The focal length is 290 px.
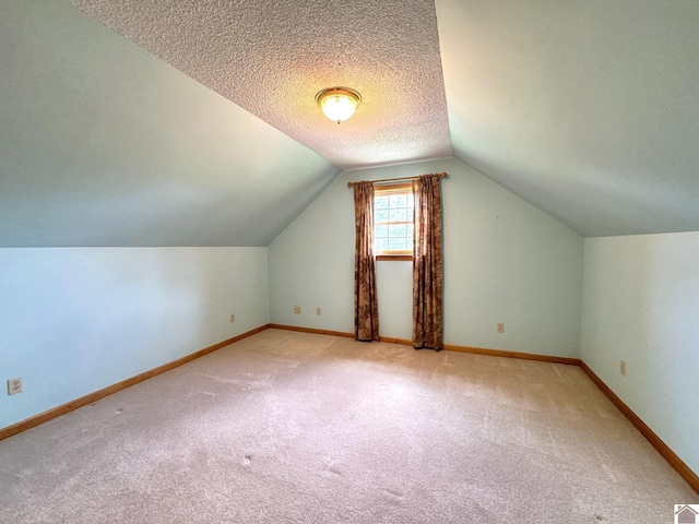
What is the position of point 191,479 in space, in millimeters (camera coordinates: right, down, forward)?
(-865, 1194, 1603)

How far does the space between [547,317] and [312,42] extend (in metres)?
3.39

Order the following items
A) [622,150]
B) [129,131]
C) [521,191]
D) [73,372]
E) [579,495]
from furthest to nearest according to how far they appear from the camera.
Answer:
1. [521,191]
2. [73,372]
3. [129,131]
4. [579,495]
5. [622,150]

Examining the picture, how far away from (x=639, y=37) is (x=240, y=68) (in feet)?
5.56

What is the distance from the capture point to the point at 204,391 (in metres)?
2.60

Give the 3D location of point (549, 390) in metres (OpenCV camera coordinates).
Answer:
(1.76, 1.13, 2.57)

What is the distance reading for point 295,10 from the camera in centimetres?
123

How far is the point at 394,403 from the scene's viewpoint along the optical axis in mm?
2404

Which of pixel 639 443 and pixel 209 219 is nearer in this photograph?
pixel 639 443

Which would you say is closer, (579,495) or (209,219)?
(579,495)

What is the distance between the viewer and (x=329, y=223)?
4.13 meters

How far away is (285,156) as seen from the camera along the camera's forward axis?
115 inches

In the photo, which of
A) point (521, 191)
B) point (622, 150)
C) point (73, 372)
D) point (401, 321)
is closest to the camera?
point (622, 150)

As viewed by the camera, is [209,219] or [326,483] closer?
[326,483]

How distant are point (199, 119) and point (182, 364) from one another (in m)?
2.55

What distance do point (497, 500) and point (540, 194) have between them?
92.4 inches

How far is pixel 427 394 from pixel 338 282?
201cm

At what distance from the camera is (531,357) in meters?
3.27

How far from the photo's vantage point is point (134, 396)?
2.51m

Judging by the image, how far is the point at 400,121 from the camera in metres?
2.41

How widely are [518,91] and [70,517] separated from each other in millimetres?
2918

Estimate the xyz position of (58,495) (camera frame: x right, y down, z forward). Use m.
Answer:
(-1.50, 1.20, 1.50)

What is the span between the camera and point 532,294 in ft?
10.7
